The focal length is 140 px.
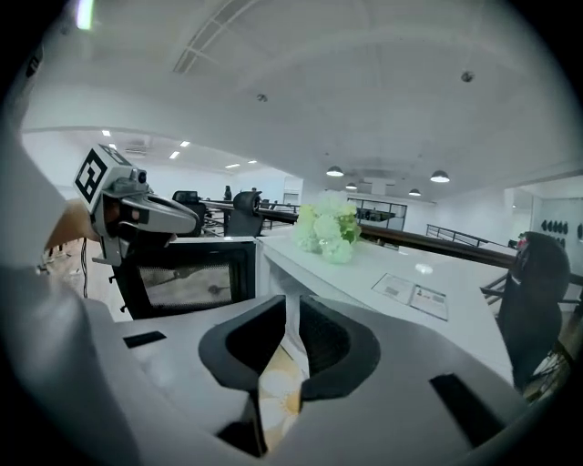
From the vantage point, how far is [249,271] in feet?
1.095

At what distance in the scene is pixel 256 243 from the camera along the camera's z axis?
1.051 feet

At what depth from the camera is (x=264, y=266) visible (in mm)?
339

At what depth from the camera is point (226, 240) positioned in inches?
11.43
